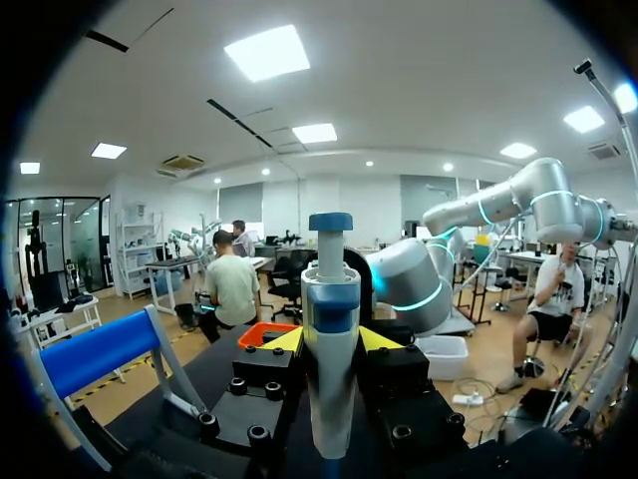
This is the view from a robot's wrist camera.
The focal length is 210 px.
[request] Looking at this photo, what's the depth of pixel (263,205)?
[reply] Maybe 5590 millimeters.
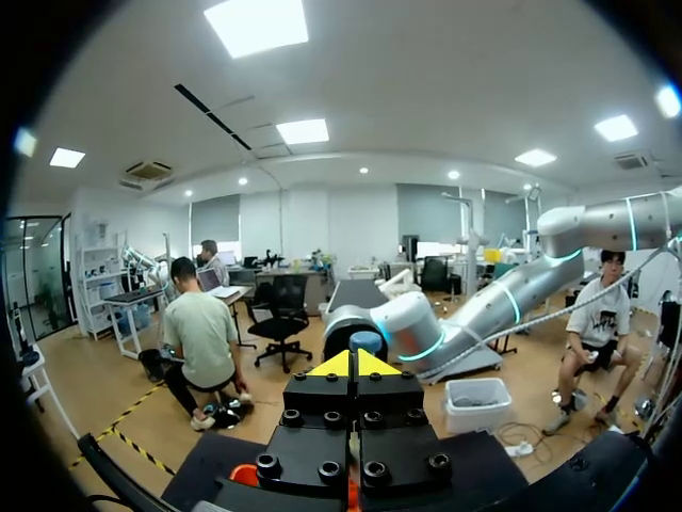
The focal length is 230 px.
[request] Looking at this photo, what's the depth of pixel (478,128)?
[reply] Maybe 2184 millimeters.
